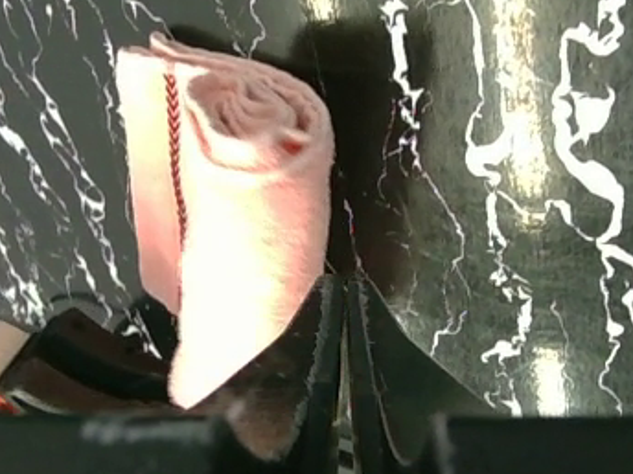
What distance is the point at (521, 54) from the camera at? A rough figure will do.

26 cm

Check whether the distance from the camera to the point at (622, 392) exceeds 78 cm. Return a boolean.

false

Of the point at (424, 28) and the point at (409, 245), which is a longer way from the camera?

the point at (409, 245)

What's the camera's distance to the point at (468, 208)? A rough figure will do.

31 cm

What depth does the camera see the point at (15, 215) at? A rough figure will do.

55 cm

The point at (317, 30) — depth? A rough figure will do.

31 cm

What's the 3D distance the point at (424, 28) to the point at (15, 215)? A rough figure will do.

38 cm

